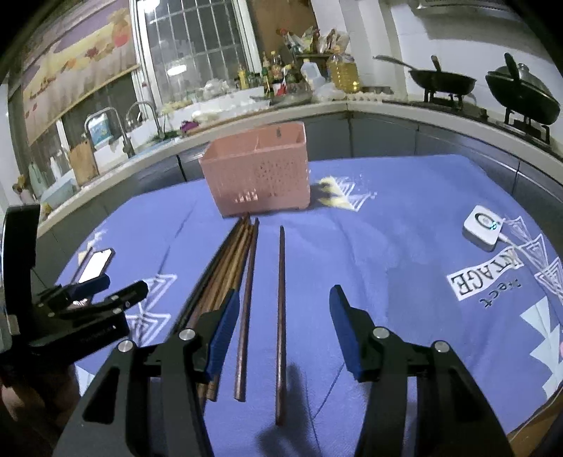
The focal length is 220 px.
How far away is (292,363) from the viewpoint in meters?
0.163

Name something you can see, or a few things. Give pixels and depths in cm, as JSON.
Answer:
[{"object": "chopsticks", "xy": [232, 278], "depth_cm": 24.2}, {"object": "pink basket", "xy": [260, 176], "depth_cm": 30.1}]

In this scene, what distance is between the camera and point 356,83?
0.892m

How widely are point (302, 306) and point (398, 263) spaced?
0.386ft

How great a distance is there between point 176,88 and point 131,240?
1.265 m

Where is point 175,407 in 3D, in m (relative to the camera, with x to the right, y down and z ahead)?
(-0.031, 0.047, 0.042)

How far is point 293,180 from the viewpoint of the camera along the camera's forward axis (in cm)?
30.3

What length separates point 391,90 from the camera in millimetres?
885

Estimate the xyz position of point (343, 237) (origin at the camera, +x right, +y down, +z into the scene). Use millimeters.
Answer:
(76, -4, 267)

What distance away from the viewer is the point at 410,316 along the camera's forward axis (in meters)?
0.170

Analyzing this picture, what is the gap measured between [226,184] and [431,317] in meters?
0.316

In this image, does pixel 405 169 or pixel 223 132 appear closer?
pixel 405 169

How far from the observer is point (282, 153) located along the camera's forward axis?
10.85 inches

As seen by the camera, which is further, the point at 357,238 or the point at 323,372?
the point at 357,238

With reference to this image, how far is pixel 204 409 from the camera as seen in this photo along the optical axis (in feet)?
0.447

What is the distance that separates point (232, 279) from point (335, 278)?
0.376ft

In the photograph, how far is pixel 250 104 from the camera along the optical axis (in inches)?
32.48

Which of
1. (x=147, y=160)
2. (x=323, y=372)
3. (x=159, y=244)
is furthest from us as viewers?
(x=147, y=160)
